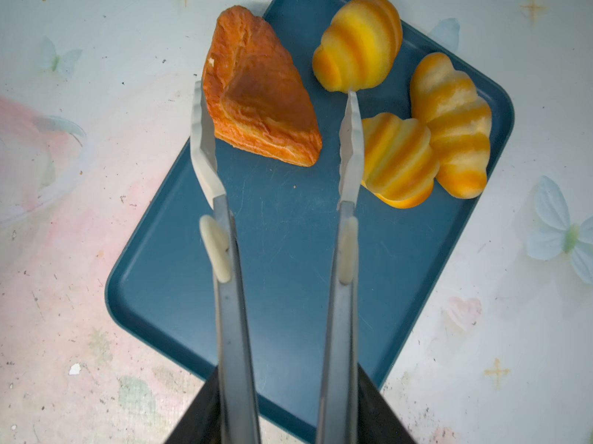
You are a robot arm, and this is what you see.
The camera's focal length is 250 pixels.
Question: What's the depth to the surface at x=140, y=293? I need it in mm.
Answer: Looks like 233 millimeters.

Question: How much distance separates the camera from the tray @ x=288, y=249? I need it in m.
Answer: It's about 0.25 meters away.

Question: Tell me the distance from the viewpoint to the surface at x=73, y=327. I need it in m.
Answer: Looks like 0.23 meters.

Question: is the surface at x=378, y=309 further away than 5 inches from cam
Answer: yes

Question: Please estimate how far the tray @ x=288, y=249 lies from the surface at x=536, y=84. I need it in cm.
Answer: It comes to 32 centimeters.

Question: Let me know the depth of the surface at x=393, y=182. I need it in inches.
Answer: Its depth is about 9 inches.

